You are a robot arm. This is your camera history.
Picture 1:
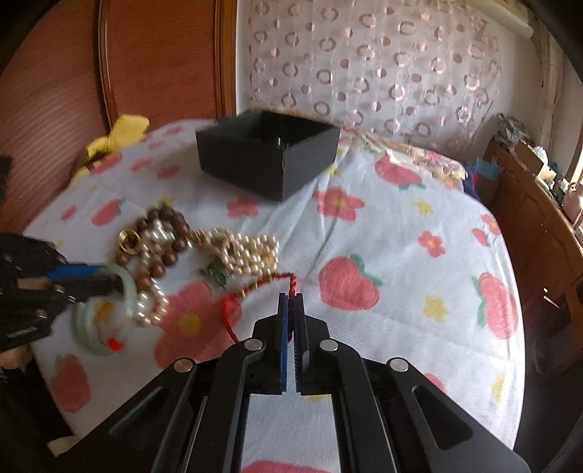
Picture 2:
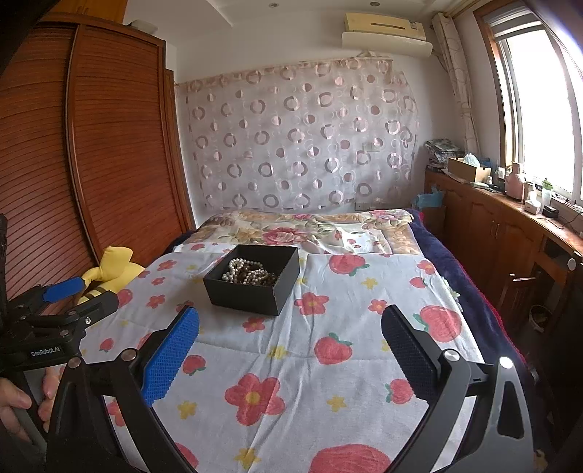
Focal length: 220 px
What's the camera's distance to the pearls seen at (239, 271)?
39.7 centimetres.
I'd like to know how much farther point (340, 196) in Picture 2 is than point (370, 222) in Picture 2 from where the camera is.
83.5 centimetres.
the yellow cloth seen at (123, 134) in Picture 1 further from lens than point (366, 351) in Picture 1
Yes.
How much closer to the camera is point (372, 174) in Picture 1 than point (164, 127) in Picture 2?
81.9 centimetres.
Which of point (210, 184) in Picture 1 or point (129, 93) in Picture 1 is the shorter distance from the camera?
Point (210, 184) in Picture 1.
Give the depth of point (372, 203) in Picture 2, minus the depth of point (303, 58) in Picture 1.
64.2 centimetres.
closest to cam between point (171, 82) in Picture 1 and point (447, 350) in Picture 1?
Point (447, 350) in Picture 1.
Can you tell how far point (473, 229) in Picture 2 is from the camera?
118.5 centimetres.
